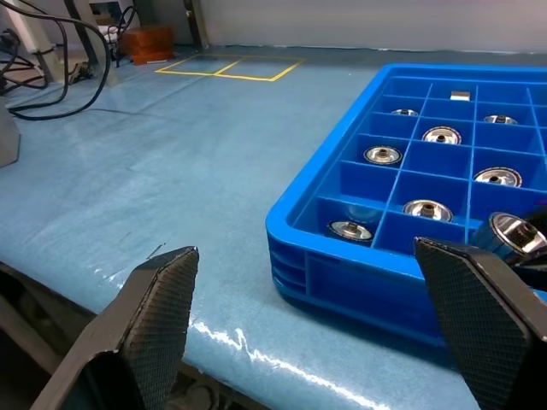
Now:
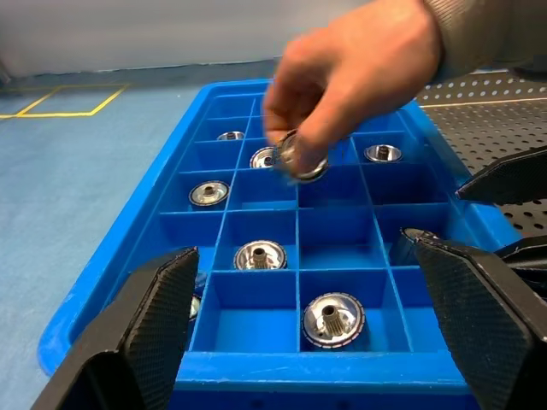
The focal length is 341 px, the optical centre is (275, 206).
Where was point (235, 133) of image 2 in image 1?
[409, 111]
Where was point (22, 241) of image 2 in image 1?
[218, 166]
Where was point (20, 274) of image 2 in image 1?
[218, 189]
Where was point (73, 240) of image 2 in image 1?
[256, 174]
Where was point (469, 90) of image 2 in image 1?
out of view
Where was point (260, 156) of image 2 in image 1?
[433, 133]
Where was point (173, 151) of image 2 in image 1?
[359, 114]
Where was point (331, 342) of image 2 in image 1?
hidden
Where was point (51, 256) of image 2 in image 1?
[239, 181]
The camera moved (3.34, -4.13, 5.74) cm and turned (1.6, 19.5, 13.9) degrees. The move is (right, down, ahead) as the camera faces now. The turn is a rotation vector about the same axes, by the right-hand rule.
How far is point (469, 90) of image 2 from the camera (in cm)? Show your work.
In image 1: out of view, so can't triangulate
Estimated depth ~ 52.5 cm
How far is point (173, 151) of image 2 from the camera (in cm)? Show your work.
In image 1: (359, 114)
Lens distortion: small
Corrected for the turn = (359, 114) rotated by (-1.6, -19.5, -13.9) degrees = (219, 122)
Parallax in x = 219 - 173 = 46 px
Pixels from centre = 219 - 275 = -56 px
Depth = (focal length * move right - pixels from centre * move ahead) / parallax = (341 * 3.34 - (-56) * 5.74) / 46 = (1138.94 - (-321.44)) / 46 = 1460.38 / 46 = 31.7 cm
